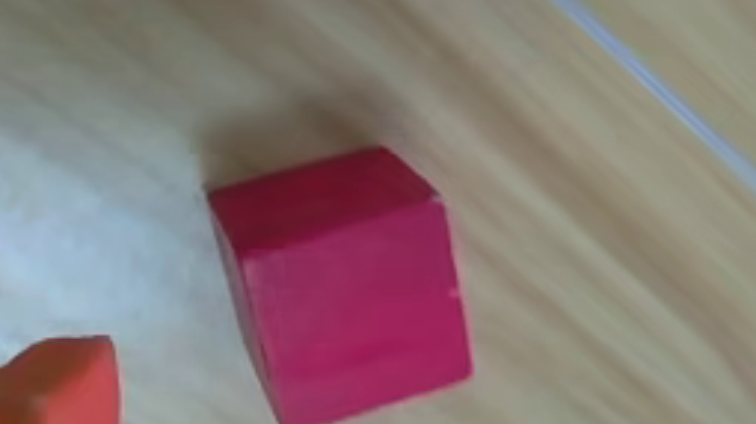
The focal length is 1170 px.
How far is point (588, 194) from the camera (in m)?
0.271
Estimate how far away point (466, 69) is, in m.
0.252
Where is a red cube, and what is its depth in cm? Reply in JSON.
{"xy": [336, 244], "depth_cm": 21.4}
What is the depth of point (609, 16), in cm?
25.6
